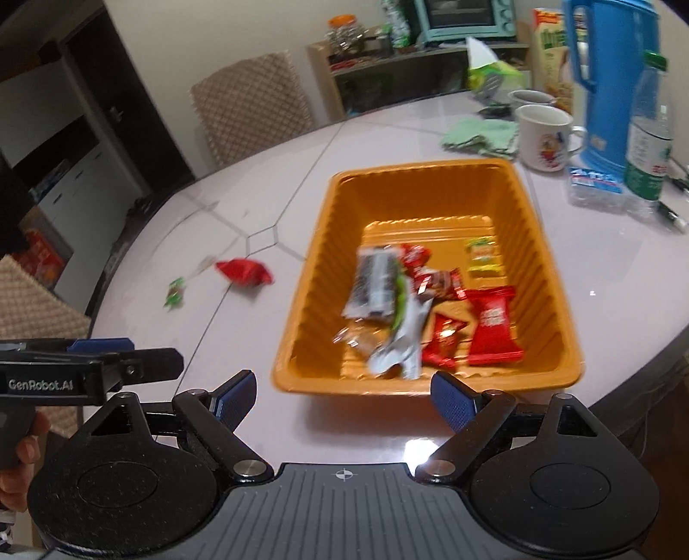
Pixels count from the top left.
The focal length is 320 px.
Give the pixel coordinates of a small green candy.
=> (175, 294)
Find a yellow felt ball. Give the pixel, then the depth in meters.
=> not visible
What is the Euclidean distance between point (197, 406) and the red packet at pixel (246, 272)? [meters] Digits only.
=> 0.300
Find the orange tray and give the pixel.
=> (414, 166)
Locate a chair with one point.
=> (254, 108)
